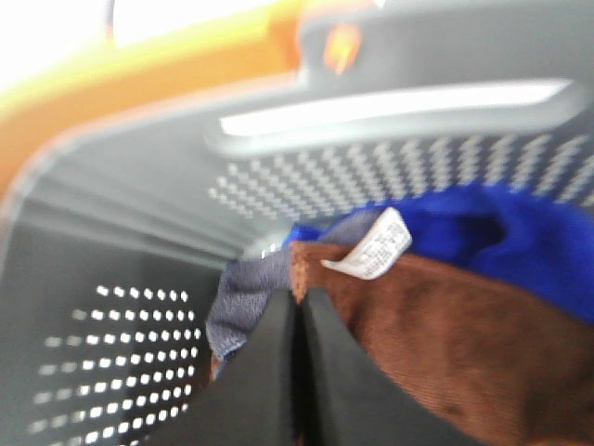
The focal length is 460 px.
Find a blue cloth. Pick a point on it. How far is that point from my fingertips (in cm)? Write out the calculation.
Where the fingertips would meet: pixel (294, 323), depth ≈ 12.1 cm
Blue cloth: pixel (521, 239), depth ≈ 19.8 cm
Ahead = object depth - fingertip depth = 19.8 - 12.1 = 7.7 cm
Right of the fingertips ≈ 9.7 cm
Down from the fingertips ≈ -1.6 cm
Straight-line distance = sqrt(ahead^2 + right^2 + down^2) = sqrt(7.7^2 + 9.7^2 + (-1.6)^2) = 12.5 cm
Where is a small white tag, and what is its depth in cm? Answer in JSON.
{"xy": [388, 239], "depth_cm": 21.0}
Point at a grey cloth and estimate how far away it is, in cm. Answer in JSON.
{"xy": [248, 281], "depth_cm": 25.7}
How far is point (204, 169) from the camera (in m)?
0.19
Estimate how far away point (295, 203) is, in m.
0.24
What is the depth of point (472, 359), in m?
0.19
